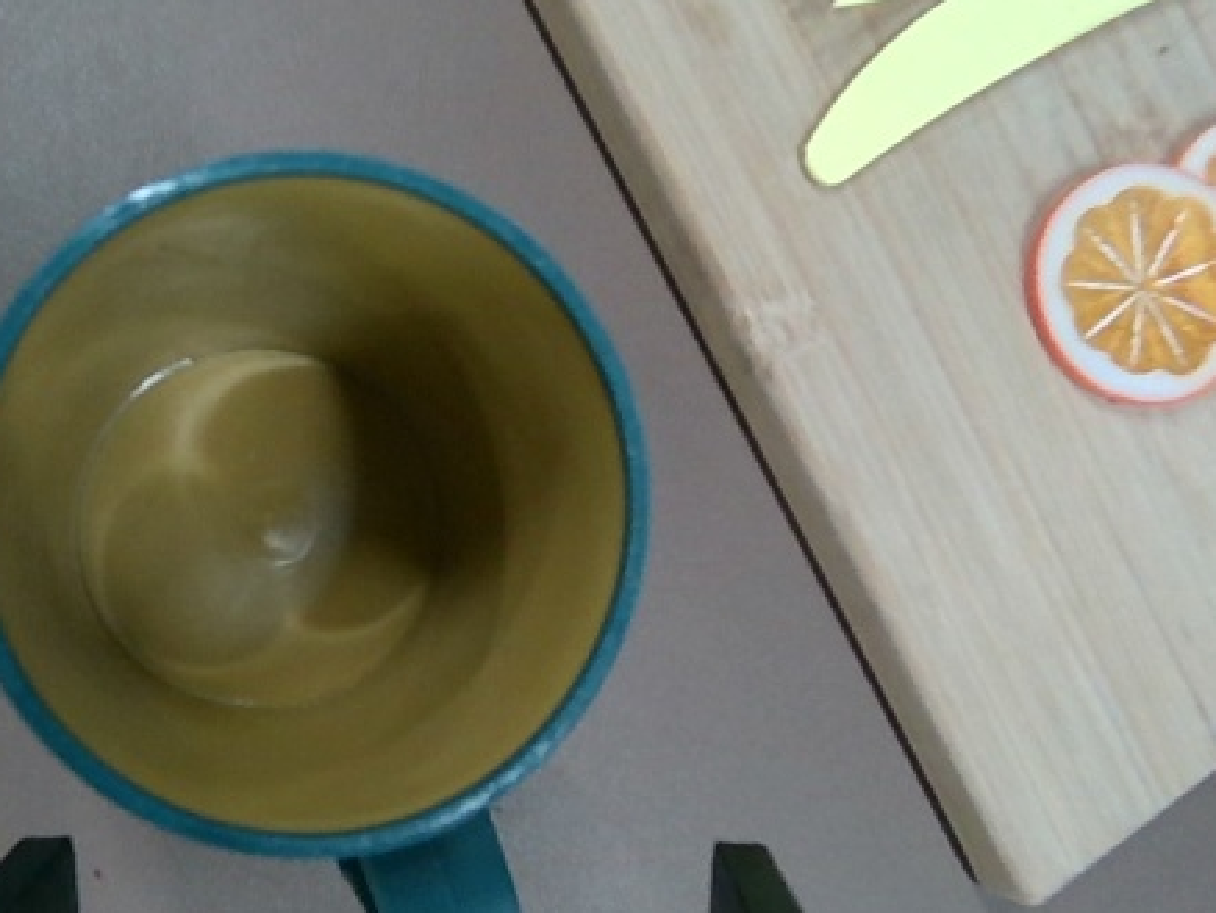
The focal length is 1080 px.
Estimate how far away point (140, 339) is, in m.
0.176
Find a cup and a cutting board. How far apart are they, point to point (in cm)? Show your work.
Cup: pixel (301, 484), depth ≈ 21.3 cm
Cutting board: pixel (1084, 589), depth ≈ 24.5 cm
Difference in the image plane ≈ 17.6 cm
Depth difference = 24.5 − 21.3 = 3.2 cm
Distance = √(difference in the image plane² + depth difference²) = √(17.6² + 3.2²) = 17.9 cm
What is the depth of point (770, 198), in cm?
23.3
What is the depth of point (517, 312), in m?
0.138
